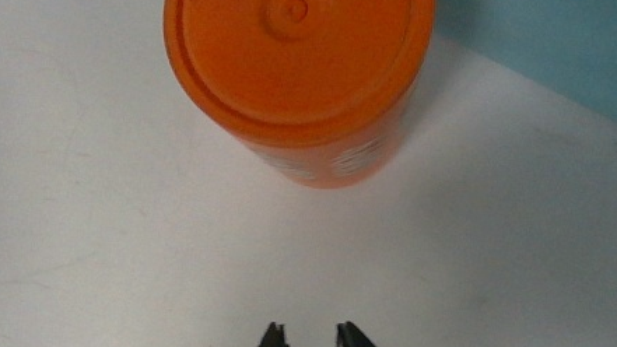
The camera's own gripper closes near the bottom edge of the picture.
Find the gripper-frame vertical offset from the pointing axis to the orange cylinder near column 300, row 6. up: 5.1 centimetres
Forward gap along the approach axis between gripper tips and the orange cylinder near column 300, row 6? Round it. 1 inch
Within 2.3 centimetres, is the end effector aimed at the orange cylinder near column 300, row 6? no
